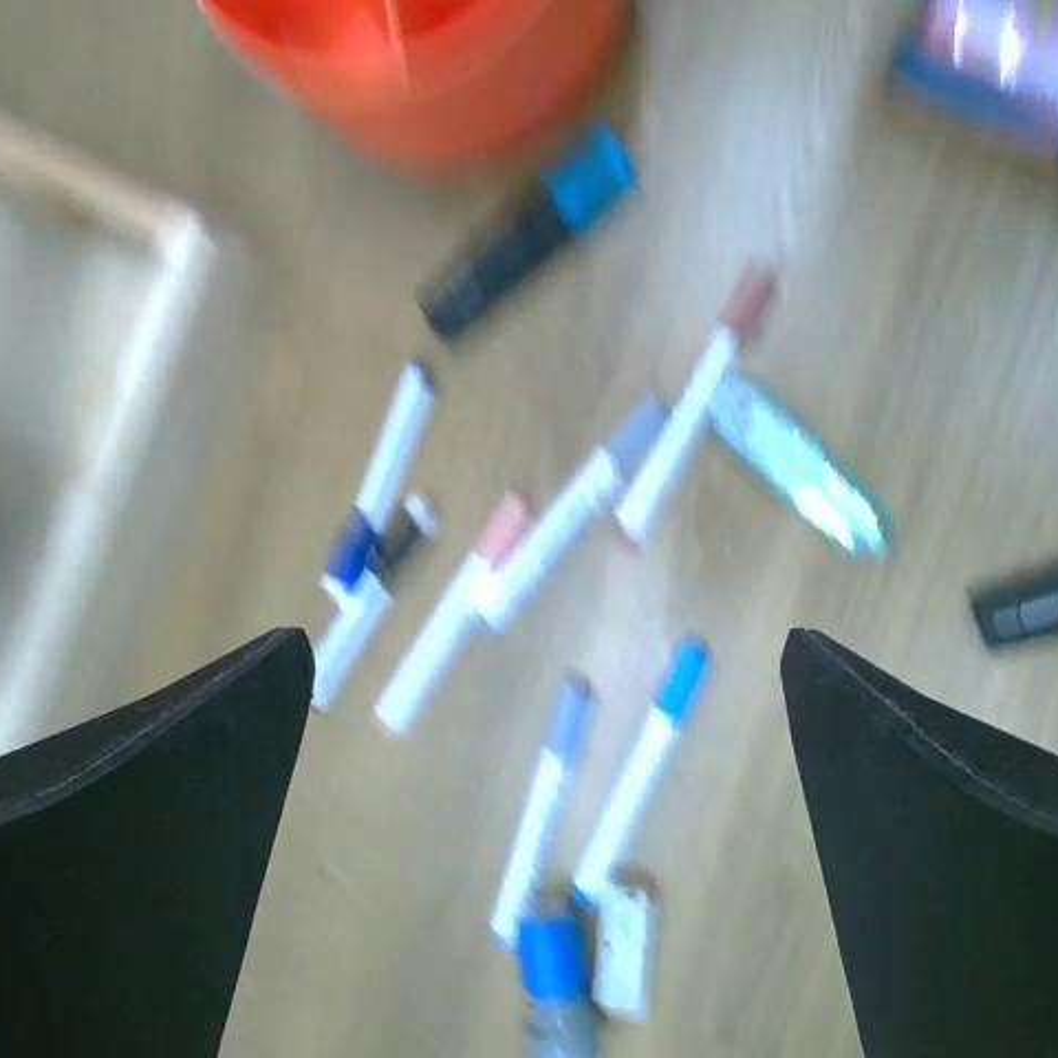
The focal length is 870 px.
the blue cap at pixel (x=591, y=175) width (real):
3.5 centimeters
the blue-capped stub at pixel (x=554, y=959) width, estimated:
2.9 centimeters
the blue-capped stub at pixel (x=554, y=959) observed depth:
35.6 centimeters
